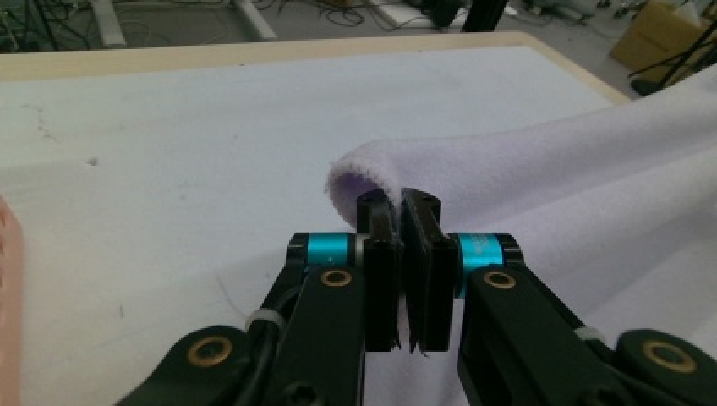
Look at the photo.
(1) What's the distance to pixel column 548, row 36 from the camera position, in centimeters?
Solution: about 247.7 cm
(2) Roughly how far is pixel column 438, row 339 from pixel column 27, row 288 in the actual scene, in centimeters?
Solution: about 18.3 cm
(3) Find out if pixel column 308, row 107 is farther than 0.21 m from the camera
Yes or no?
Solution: yes
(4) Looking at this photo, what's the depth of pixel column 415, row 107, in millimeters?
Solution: about 331 mm
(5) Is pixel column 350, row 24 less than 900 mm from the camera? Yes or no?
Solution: no
